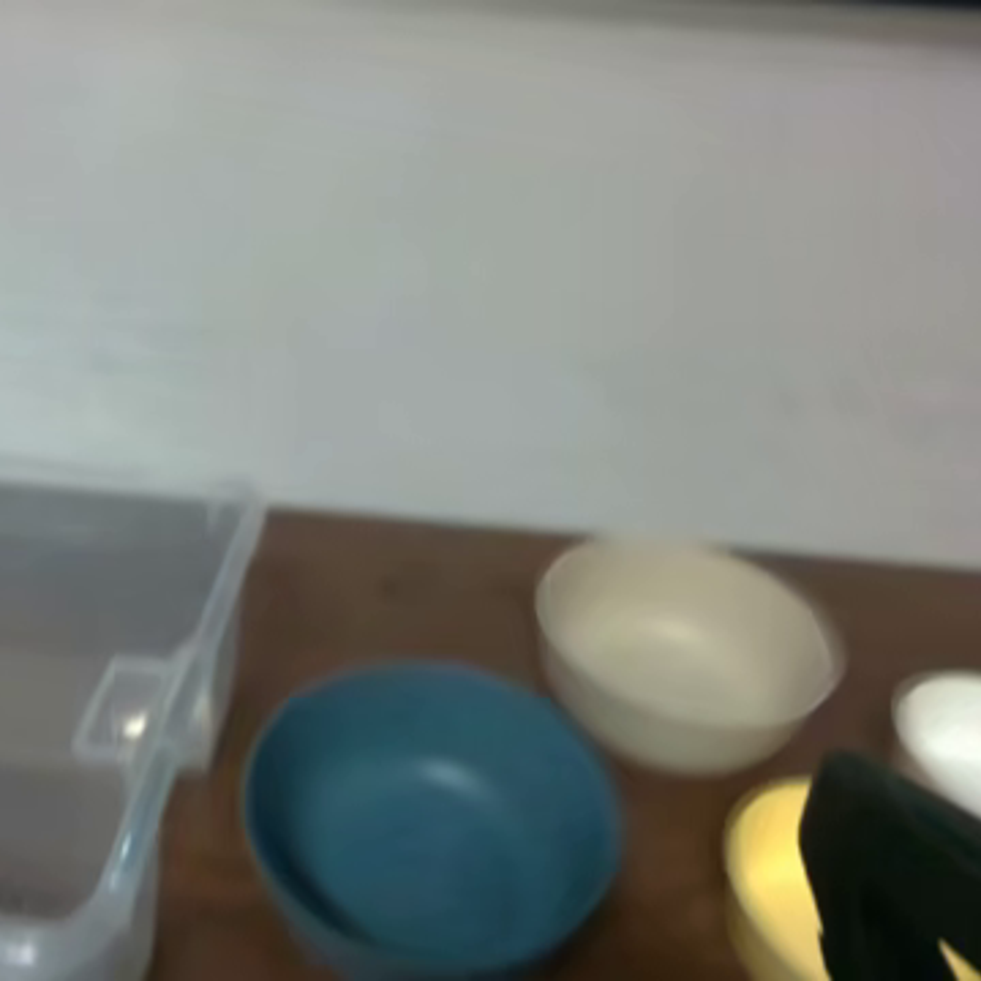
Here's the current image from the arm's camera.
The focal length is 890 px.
The range from the camera to the white bowl at column 693, row 663 is 571 mm.
To fit around the white bowl at column 693, row 663, the fingers should spread 160 mm.
Seen from the camera, the blue-grey bowl at column 426, row 786 lies at a depth of 470 mm.
